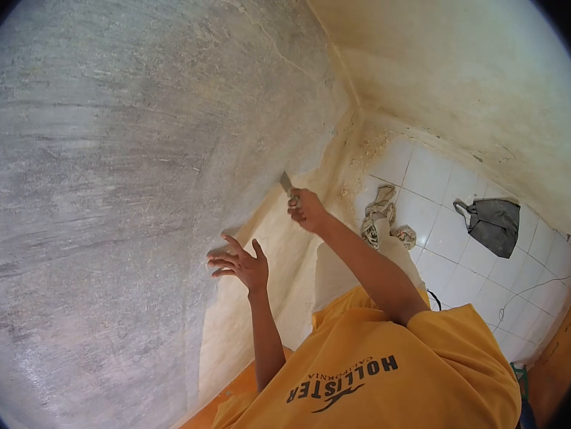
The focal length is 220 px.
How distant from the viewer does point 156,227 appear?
31.0 cm

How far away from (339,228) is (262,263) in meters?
0.214

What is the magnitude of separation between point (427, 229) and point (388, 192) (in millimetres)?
366

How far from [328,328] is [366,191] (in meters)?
1.104

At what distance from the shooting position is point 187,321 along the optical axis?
0.490 metres

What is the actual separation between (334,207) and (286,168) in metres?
0.857

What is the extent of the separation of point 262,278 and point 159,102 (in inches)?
17.33

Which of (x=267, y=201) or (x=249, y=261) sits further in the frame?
(x=267, y=201)

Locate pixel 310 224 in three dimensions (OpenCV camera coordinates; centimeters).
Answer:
(5.5, 2.3, 48.7)

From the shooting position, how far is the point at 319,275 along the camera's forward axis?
805 millimetres

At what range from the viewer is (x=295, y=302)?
1684 millimetres

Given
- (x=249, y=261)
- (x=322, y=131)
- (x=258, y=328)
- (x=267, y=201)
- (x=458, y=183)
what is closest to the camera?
(x=258, y=328)

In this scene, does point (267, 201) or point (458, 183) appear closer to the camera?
point (267, 201)

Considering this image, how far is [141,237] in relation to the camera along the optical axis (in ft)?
0.944

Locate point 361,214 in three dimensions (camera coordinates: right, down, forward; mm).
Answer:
(500, -2, 1386)

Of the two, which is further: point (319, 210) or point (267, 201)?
point (267, 201)

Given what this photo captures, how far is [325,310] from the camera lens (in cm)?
57.7

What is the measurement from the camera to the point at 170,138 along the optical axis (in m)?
0.267

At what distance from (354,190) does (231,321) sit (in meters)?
1.087

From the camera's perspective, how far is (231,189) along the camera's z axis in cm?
45.3

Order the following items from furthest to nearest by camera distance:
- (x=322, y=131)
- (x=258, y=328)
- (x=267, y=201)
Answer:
(x=322, y=131) > (x=267, y=201) > (x=258, y=328)

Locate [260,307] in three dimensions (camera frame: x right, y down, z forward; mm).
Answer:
(-58, 222, 490)

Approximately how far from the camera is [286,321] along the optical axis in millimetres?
1673
